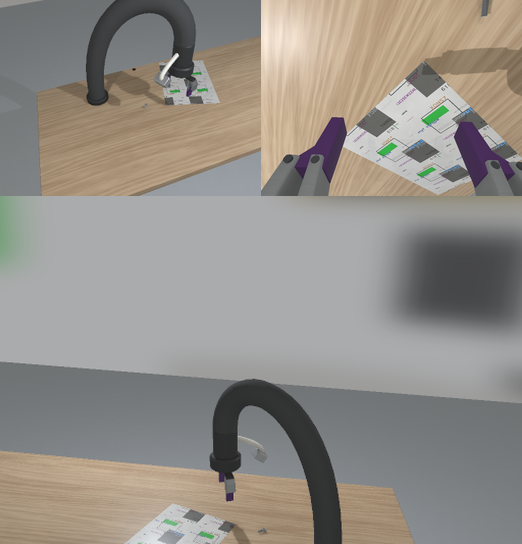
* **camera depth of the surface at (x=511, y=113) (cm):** 22
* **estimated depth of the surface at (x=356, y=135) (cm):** 25
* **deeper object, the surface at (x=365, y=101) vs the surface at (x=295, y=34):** surface at (x=365, y=101)
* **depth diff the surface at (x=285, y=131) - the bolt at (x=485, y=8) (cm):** 11
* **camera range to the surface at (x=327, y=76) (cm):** 19
